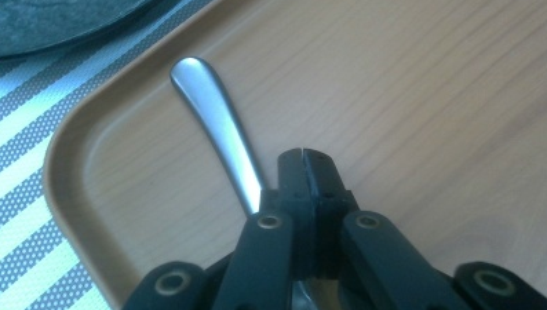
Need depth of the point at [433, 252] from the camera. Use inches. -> I'd estimate 4.1 in.
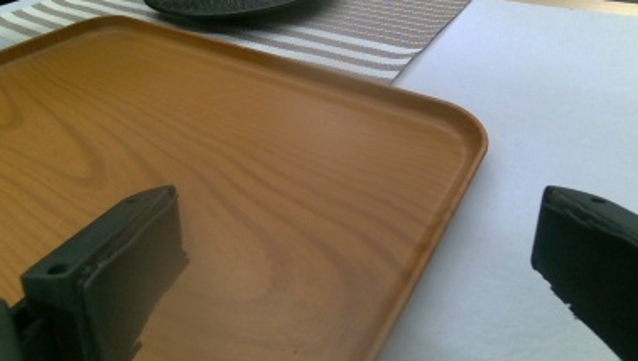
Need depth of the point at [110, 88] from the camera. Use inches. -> I'd estimate 10.6 in.
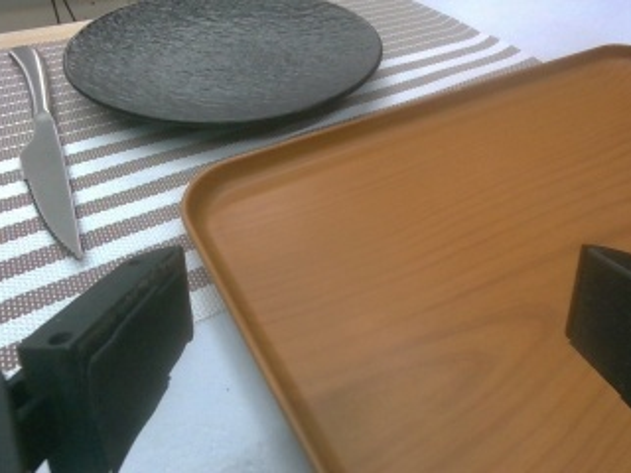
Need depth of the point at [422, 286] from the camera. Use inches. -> I'd estimate 7.1 in.
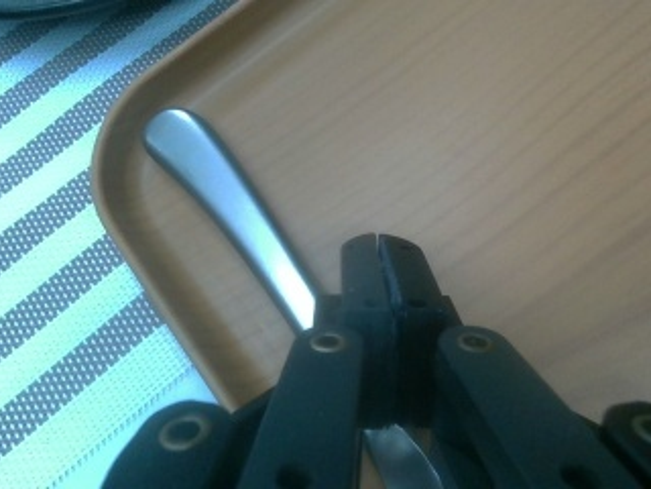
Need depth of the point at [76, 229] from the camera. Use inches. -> I'd estimate 5.2 in.
